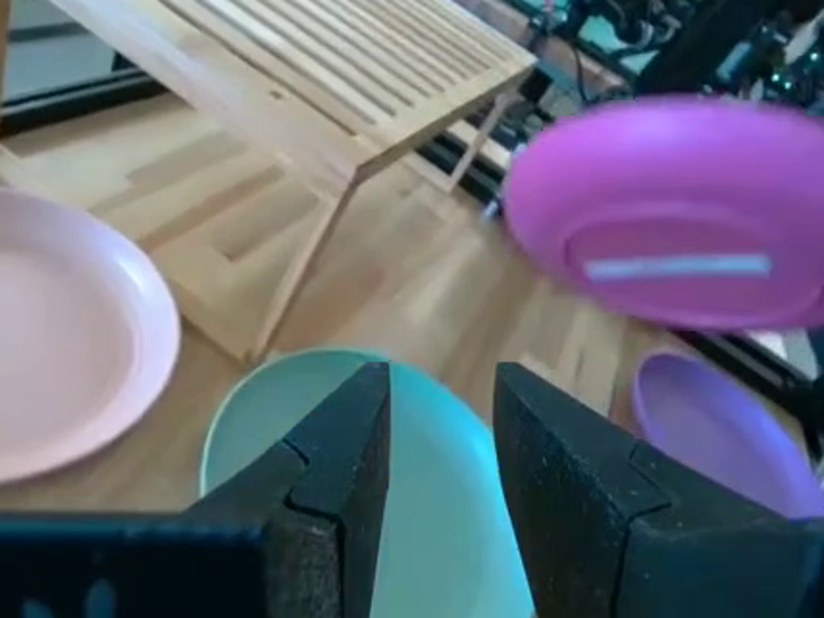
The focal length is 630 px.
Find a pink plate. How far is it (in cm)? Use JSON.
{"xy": [717, 208], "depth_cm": 23.8}
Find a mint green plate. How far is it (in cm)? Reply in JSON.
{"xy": [451, 574], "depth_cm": 35.7}
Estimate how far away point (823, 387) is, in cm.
67.3
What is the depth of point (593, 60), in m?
1.64
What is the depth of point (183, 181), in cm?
50.7
